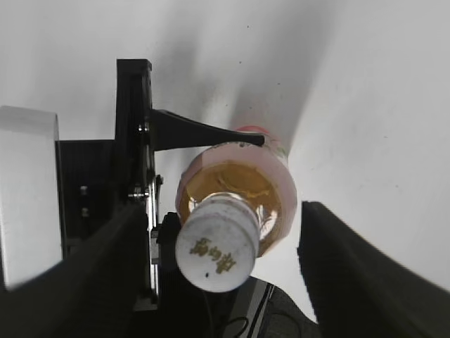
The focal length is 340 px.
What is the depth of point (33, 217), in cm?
13.3
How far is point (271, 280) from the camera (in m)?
0.354
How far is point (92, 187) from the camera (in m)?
0.181
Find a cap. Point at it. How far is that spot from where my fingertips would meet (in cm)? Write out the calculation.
Where the fingertips would meet: at (223, 228), depth ~ 12.1 cm
Cap: at (216, 242), depth ~ 11.7 cm
Forward = object depth - fingertip depth = 11.7 - 12.1 = -0.4 cm
Right of the fingertips ~ -0.2 cm
Down from the fingertips ~ 0.4 cm
Distance = sqrt(forward**2 + right**2 + down**2) = sqrt((-0.4)**2 + (-0.2)**2 + 0.4**2) = 0.6 cm
